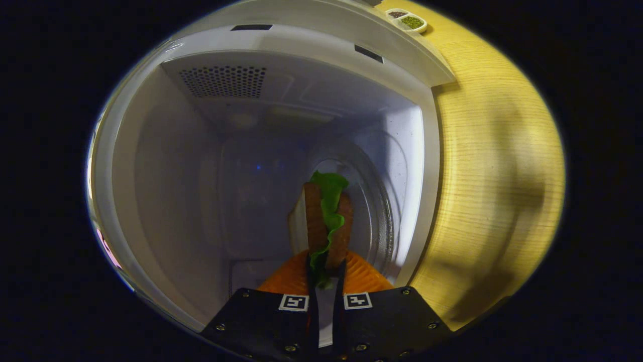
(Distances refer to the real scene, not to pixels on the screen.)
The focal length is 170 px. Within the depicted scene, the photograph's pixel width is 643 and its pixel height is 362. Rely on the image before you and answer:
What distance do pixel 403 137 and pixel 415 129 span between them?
0.041 feet

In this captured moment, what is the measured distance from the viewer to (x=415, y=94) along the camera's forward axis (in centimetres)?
9.1

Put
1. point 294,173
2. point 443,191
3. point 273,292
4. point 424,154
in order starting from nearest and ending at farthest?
point 273,292 < point 424,154 < point 443,191 < point 294,173

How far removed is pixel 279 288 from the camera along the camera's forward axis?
0.07 metres

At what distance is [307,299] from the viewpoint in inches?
2.39

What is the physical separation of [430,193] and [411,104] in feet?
0.27

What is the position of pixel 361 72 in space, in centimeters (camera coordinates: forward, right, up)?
(7.1, 2.3, 7.6)

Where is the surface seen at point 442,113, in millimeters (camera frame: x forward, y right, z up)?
(113, 121, 82)

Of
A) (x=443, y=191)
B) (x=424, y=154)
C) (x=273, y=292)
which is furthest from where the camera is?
(x=443, y=191)

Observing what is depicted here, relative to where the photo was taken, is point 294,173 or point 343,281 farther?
point 294,173

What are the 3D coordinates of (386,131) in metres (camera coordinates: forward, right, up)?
(0.127, 0.056, 0.052)

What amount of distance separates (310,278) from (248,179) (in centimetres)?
22.9

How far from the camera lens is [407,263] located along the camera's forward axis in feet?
0.38

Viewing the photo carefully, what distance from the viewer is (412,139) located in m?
0.11

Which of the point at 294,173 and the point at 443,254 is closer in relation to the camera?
the point at 443,254

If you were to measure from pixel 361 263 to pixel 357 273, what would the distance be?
0.01 metres

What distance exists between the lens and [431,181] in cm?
10.8

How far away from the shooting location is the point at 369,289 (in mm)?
71

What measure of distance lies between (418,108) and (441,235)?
0.14 m

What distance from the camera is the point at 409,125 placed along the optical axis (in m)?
0.11

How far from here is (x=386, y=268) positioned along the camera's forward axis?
12.9 centimetres

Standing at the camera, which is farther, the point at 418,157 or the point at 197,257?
the point at 197,257

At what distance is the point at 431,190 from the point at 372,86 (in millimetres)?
100
